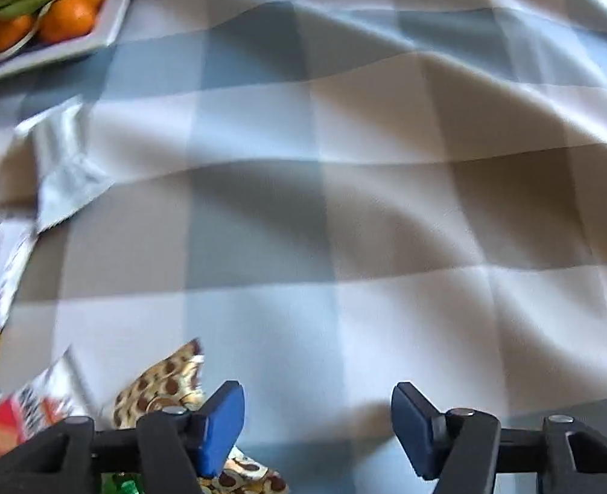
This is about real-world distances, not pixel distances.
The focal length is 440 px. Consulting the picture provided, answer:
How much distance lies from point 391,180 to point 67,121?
17.2 cm

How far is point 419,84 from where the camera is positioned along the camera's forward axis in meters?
0.219

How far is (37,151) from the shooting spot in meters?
0.202

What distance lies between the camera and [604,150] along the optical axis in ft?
0.597

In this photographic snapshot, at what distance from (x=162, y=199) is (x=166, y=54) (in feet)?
0.382

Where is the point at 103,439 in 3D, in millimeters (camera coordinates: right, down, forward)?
(-43, 40, 82)

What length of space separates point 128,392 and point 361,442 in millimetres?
91

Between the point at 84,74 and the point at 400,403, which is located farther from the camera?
the point at 84,74

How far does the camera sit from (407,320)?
0.572 ft

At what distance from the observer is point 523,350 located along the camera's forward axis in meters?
0.163

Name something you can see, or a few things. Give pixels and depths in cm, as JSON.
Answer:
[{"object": "brown patterned packet", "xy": [181, 386], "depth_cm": 13.9}]

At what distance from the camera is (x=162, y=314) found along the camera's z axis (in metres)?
0.181

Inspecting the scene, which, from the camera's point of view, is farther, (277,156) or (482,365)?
(277,156)

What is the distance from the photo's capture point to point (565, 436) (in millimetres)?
74

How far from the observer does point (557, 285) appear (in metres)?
0.177

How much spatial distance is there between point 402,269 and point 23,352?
174 millimetres

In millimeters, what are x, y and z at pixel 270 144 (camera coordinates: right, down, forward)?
(-17, -51, 219)

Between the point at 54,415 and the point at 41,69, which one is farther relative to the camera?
the point at 41,69
